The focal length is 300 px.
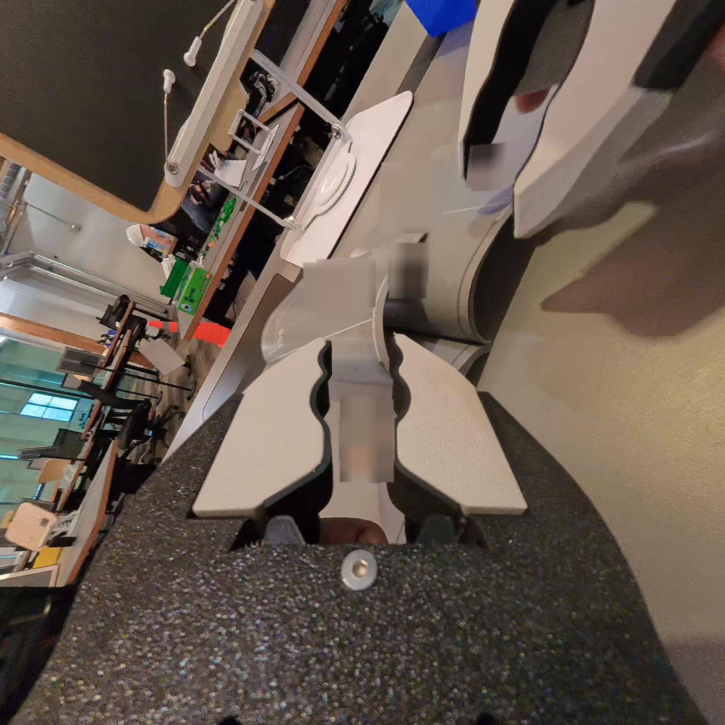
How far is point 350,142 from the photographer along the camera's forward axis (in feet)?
1.324

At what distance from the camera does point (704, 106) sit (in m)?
0.095

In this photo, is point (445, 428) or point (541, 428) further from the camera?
point (541, 428)

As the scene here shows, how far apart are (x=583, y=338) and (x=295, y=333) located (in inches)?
5.77

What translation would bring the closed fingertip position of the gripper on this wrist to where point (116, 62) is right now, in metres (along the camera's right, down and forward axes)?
(-0.245, -0.290, 0.159)

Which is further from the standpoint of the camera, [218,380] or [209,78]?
[218,380]

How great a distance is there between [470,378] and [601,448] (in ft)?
0.220

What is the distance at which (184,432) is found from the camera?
52.6cm

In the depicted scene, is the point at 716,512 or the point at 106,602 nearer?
the point at 106,602

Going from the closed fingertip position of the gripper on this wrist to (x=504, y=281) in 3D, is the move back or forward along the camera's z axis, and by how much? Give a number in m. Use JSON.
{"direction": "forward", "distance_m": 0.035}

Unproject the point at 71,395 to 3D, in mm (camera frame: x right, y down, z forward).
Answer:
(-4369, 502, 4568)

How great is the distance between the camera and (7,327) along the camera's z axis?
15.534 ft

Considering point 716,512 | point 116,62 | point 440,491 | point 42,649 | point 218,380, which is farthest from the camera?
point 42,649

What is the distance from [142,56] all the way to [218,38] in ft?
0.258

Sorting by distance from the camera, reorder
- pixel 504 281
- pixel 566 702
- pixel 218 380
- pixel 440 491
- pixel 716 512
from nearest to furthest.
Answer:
pixel 566 702
pixel 440 491
pixel 716 512
pixel 504 281
pixel 218 380

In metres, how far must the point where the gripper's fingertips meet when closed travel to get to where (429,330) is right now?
0.057

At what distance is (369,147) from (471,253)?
0.295 m

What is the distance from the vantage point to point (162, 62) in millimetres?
314

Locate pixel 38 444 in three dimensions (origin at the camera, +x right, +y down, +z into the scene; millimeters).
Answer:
(-5127, 1293, 4810)

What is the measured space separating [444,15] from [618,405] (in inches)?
16.40

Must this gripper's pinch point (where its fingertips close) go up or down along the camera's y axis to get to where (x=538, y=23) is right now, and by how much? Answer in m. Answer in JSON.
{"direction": "up", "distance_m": 0.111}

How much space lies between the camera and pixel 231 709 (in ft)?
0.122

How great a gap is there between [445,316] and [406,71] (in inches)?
15.43

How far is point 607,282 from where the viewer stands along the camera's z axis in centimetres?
14.1

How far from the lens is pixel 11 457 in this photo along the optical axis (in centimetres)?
469.3

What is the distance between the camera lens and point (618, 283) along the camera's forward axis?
0.452ft

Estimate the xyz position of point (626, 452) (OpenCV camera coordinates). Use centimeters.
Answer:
(10.2, 3.5, 11.7)
